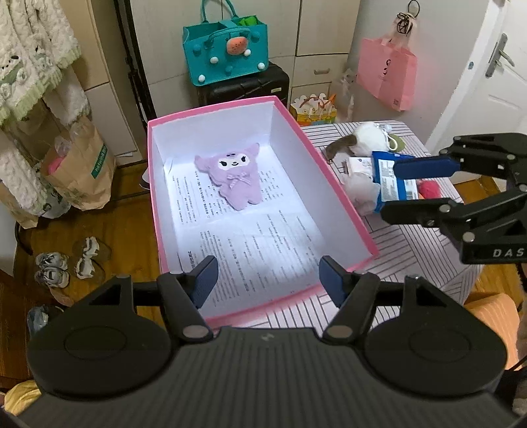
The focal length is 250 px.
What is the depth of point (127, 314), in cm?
6.2
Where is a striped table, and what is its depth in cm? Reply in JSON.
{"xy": [411, 250], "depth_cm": 34.8}
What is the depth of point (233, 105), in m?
0.354
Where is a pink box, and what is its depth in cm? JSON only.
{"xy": [154, 183], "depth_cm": 27.4}
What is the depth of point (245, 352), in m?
0.052
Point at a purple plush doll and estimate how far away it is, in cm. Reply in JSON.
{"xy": [233, 180], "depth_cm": 35.9}
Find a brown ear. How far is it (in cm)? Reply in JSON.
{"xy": [343, 144], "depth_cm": 41.6}
